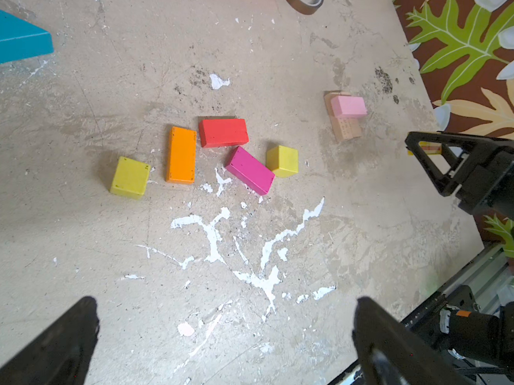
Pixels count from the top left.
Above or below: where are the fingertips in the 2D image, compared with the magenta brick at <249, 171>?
Below
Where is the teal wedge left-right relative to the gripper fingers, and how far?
Left: 0.184 m
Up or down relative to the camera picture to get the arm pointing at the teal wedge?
Up
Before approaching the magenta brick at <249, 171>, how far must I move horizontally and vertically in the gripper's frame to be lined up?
Right: 0.032 m; down: 0.062 m
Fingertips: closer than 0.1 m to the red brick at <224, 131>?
Nope
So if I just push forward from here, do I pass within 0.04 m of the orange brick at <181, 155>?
Nope
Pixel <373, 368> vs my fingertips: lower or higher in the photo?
Lower
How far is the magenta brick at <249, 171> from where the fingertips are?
0.233 m
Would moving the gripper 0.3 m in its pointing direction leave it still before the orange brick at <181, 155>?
Nope
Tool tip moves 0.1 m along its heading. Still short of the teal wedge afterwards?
Yep
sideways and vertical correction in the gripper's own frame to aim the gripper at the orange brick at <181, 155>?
Left: 0.045 m; down: 0.032 m
